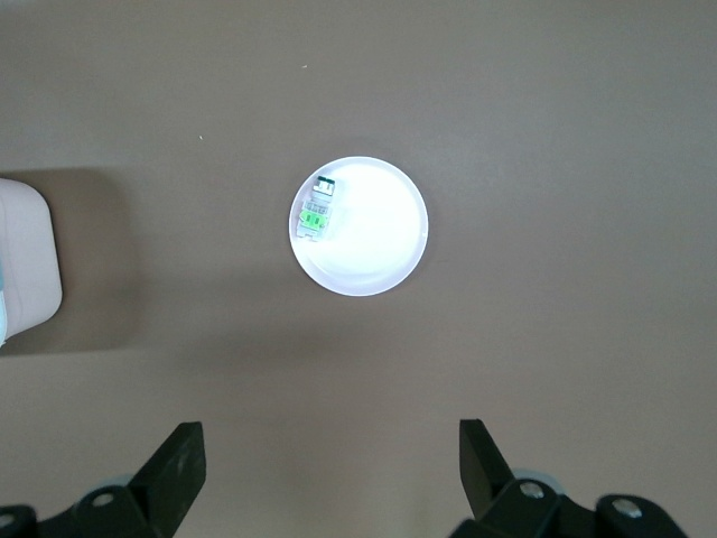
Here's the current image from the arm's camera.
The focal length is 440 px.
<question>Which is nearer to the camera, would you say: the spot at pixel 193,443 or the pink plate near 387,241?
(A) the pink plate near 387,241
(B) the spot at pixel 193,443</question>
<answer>B</answer>
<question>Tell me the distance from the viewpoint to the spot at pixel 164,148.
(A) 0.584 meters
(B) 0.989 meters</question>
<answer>A</answer>
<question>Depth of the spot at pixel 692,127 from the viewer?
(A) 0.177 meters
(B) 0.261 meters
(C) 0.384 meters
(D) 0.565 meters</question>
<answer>D</answer>
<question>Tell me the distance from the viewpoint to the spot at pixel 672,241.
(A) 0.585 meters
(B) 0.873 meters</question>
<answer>A</answer>
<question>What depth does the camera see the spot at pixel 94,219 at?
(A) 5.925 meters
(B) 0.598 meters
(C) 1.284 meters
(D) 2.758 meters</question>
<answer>B</answer>
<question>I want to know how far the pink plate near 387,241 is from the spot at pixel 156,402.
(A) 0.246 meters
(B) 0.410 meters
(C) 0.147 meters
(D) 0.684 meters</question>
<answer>B</answer>
